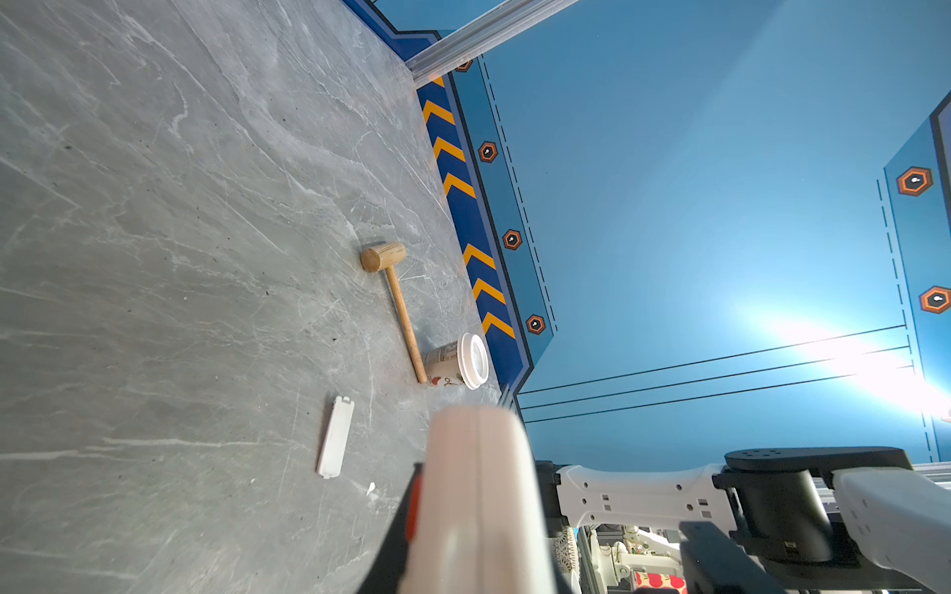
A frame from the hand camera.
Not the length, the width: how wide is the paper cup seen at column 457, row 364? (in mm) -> 88 mm.
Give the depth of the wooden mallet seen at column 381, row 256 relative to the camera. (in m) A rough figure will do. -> 0.39 m.
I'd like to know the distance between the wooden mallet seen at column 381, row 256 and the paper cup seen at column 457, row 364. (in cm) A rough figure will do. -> 16 cm.
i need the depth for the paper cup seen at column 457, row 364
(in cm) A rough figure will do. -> 44 cm.
